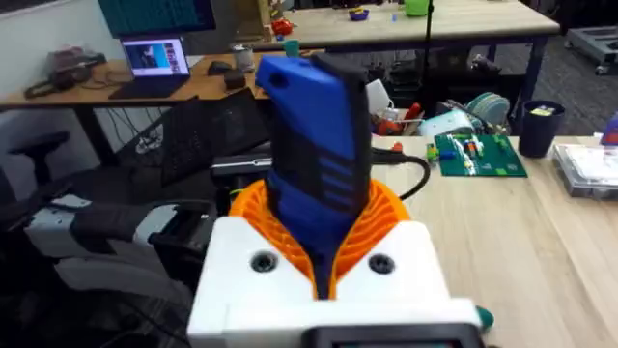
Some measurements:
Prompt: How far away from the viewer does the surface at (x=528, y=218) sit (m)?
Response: 0.598 metres

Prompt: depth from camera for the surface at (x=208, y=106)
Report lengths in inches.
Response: 43.9 inches

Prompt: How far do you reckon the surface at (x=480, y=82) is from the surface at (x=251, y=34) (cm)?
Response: 146.8 centimetres

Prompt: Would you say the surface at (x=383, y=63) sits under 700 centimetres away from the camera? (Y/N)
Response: Y

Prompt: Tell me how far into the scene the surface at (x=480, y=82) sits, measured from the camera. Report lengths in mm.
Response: 2142 millimetres

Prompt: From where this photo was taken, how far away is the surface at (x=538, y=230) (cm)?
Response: 57.4 centimetres

